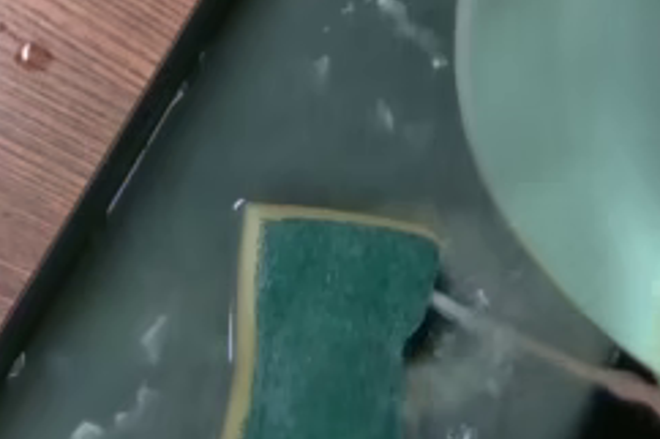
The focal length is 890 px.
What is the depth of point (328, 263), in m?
0.249
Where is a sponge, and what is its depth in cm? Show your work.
Pixel: (336, 271)
Edge pixels: (234, 369), (402, 392)
Size in pixels = sqrt((402 - 234)^2 + (392 - 369)^2) = 170 px
Actual size ≈ 4.8 cm
Depth = focal length * actual size / size in pixels = 890 * 4.8 / 170 = 25.1 cm
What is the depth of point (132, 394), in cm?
26.2
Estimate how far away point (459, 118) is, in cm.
29.1
